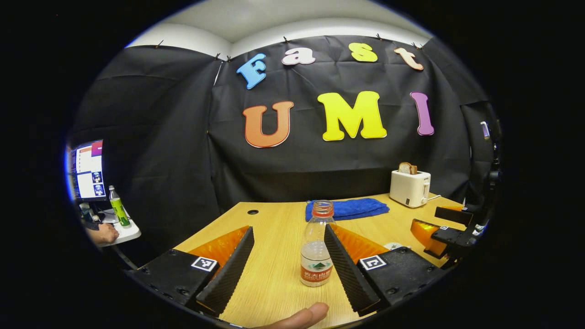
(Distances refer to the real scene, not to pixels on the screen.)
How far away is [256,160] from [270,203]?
0.268m

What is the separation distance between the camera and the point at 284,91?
731mm

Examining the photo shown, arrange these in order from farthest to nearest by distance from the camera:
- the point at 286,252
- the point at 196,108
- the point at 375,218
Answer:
the point at 196,108 > the point at 375,218 > the point at 286,252

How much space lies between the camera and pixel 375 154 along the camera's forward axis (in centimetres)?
63.7

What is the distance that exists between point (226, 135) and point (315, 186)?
0.593m

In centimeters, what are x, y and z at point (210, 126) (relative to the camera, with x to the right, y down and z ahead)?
(-50.5, -28.9, 77.5)

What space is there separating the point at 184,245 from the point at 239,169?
554 millimetres

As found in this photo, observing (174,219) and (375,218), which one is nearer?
(375,218)

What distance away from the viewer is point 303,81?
2.262ft

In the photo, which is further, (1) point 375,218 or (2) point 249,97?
(2) point 249,97

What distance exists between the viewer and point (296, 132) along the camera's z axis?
28.24 inches

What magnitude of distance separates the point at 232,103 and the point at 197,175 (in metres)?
0.532

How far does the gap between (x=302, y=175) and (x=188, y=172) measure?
0.617 m

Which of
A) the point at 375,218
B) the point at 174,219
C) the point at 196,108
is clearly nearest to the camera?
the point at 375,218

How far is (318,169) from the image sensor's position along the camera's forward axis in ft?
2.289

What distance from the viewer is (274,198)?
776mm

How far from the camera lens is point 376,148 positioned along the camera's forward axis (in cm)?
63.3

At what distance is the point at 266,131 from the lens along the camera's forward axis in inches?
29.64

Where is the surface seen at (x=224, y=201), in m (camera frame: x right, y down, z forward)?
(-0.415, 0.234, 0.813)

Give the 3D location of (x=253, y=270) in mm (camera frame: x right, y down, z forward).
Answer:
(-84, 261, 242)

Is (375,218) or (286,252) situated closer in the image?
(286,252)

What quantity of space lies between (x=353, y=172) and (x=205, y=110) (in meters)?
0.964

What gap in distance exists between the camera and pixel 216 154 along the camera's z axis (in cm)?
80.0
